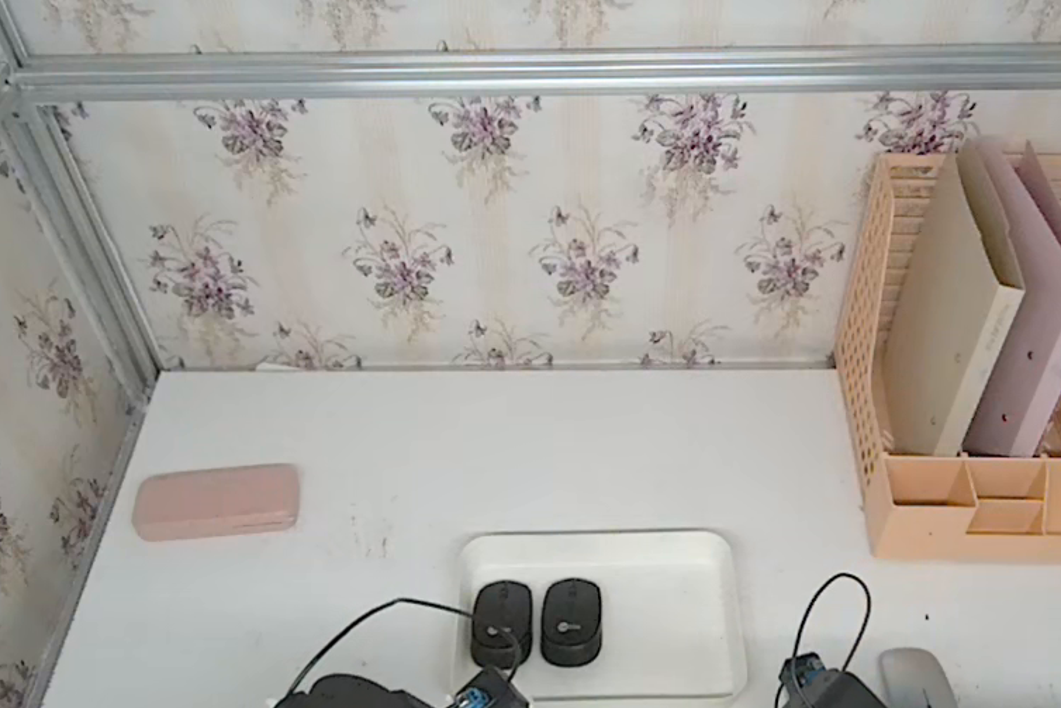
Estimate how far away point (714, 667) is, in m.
0.984
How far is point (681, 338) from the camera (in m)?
1.246
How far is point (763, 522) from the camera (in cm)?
108.8
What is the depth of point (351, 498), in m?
1.104
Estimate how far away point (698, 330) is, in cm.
123.5
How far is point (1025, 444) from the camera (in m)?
1.016
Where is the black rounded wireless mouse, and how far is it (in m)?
(570, 620), 0.970 m
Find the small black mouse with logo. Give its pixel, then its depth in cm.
(504, 621), 97.9 cm
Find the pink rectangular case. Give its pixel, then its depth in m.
(266, 498), 1.090 m
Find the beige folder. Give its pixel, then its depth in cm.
(954, 283), 102.5 cm
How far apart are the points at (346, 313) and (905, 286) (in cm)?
64.5
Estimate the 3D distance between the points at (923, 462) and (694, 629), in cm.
28.5
